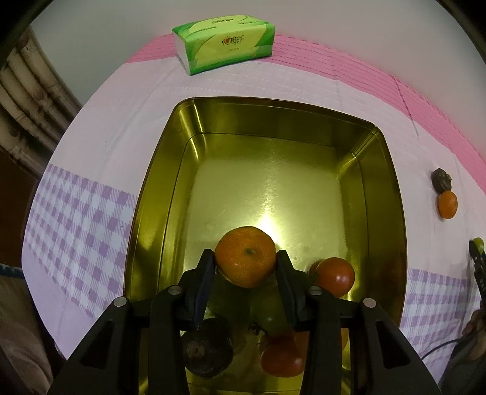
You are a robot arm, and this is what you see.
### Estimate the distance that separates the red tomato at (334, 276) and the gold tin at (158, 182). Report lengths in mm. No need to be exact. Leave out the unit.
135

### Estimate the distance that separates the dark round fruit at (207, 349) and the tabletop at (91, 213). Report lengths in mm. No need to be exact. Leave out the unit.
169

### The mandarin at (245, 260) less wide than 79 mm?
yes

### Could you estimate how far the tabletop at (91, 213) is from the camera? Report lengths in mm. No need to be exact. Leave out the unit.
148

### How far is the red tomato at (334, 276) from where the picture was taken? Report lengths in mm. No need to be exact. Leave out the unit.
108

